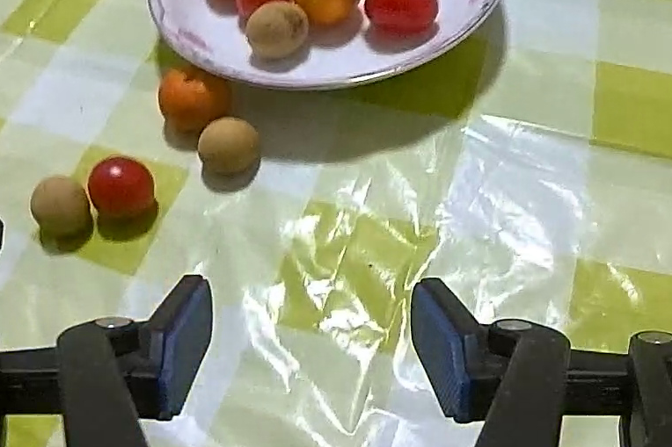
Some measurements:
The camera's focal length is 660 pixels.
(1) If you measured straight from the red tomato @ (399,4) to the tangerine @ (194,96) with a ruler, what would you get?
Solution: 4.1 inches
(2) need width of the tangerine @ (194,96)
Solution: 1.3 inches
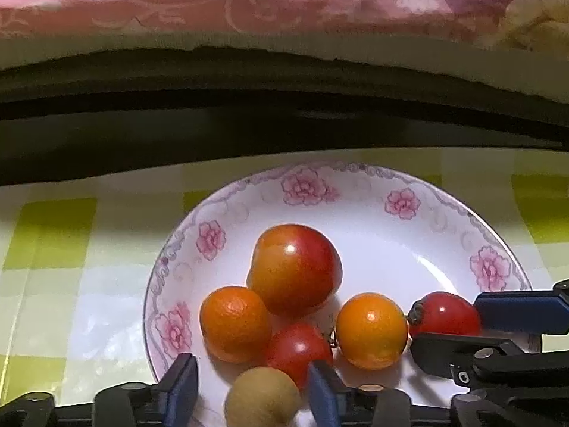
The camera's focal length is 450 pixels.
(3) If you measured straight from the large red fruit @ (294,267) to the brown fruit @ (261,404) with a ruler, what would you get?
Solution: 2.5 inches
